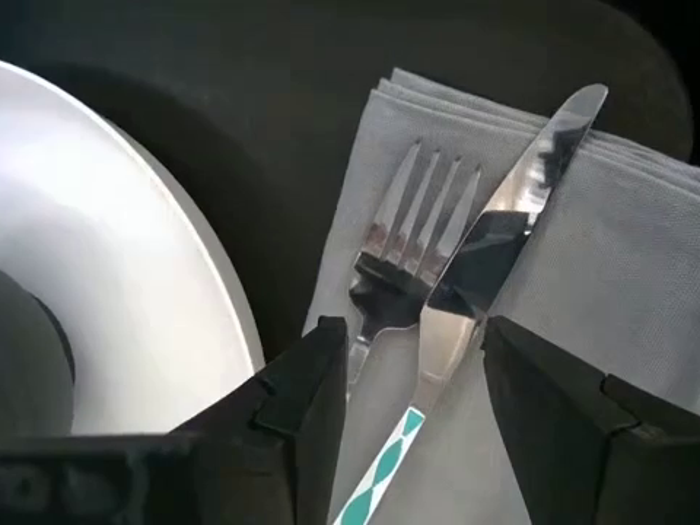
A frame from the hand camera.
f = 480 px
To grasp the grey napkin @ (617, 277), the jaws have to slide right.
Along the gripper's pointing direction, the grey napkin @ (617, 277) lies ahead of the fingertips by 1.8 cm.
